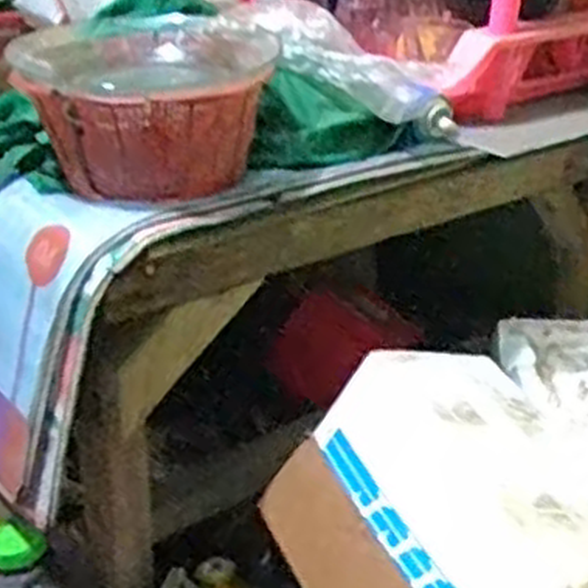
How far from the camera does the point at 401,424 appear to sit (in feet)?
2.480

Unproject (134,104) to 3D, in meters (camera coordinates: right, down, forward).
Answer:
(-0.111, -0.133, 0.659)

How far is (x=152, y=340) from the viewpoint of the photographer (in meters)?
0.745

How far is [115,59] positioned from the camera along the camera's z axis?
787 millimetres

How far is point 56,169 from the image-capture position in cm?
79.9

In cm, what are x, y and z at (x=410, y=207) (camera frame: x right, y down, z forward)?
(11.0, -8.2, 85.9)

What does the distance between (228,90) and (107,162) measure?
0.110 m

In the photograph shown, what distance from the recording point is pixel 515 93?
1011 mm

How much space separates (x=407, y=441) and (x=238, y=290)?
18.9 cm

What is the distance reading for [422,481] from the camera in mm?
736

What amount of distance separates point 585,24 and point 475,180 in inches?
9.15

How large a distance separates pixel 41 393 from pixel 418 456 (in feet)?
0.971

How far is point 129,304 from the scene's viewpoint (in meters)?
0.702

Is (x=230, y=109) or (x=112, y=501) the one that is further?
(x=112, y=501)

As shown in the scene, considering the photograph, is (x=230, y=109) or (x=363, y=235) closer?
(x=230, y=109)

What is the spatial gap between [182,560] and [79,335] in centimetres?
31.9

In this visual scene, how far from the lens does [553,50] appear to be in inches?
40.27

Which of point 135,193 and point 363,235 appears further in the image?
point 363,235

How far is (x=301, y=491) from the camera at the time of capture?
2.637 ft

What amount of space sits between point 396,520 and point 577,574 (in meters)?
0.153

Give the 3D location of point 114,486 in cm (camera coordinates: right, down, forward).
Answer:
(-16.0, 17.2, 84.3)
